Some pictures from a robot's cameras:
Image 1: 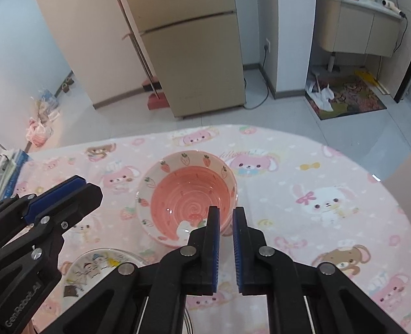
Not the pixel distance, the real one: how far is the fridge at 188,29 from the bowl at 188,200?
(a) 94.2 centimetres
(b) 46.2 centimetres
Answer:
a
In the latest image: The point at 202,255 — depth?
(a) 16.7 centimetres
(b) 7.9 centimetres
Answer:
b
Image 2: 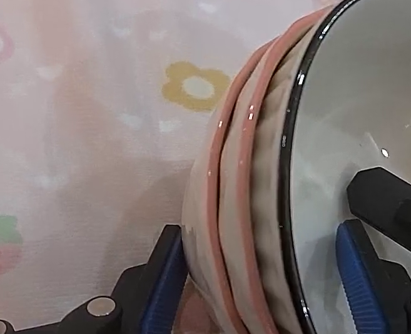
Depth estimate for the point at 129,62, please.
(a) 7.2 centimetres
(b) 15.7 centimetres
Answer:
b
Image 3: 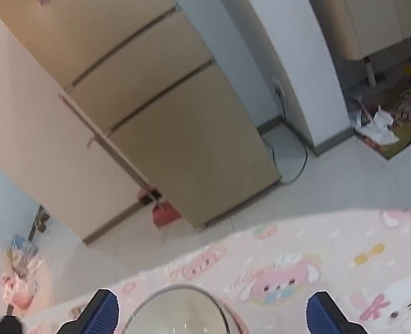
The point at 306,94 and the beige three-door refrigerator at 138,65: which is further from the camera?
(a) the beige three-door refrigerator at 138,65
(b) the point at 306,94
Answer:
b
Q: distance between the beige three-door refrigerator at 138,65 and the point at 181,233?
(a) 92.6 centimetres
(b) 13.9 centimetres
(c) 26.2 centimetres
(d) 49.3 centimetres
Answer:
a
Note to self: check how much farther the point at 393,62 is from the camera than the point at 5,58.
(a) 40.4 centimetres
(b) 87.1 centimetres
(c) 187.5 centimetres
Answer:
a
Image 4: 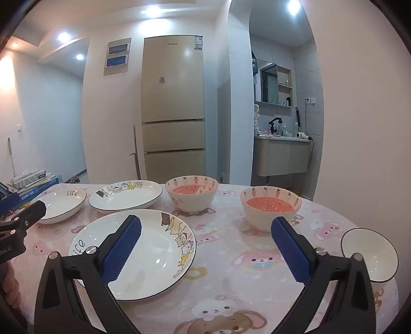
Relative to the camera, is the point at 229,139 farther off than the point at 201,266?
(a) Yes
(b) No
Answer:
a
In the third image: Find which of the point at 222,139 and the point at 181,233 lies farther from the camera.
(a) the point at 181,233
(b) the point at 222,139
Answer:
a
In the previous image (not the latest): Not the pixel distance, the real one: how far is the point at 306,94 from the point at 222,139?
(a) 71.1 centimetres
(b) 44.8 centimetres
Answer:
b
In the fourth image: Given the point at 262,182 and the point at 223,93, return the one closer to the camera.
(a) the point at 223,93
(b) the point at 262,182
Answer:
a
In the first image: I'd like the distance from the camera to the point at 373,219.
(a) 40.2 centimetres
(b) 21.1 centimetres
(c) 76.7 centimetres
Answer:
b
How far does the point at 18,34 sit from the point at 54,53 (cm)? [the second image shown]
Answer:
1.8 centimetres.
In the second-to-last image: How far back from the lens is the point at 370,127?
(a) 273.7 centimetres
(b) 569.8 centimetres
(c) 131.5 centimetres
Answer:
c
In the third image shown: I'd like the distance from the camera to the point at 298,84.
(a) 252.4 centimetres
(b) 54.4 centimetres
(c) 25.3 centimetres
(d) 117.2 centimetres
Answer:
d
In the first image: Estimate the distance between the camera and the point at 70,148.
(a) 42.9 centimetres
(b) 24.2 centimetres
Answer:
a
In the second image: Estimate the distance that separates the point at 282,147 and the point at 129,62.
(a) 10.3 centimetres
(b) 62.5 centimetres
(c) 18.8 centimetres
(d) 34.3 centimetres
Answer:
a
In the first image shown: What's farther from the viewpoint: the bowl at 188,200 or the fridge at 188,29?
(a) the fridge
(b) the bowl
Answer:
a
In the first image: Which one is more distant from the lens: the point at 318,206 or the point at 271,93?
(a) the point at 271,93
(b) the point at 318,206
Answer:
a
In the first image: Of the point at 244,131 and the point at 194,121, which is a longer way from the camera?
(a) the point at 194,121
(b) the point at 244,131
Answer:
a
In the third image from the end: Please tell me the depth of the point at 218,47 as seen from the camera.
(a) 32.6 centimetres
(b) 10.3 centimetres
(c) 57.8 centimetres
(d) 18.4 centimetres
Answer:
d
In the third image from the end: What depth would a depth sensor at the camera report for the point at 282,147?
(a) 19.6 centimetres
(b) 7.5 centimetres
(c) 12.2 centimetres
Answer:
b
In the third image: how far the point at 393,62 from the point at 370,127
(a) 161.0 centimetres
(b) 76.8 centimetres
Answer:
b
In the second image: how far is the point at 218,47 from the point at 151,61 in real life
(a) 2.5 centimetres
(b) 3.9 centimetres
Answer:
b
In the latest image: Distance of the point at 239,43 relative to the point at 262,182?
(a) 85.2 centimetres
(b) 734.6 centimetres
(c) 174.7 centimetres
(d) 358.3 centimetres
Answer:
c
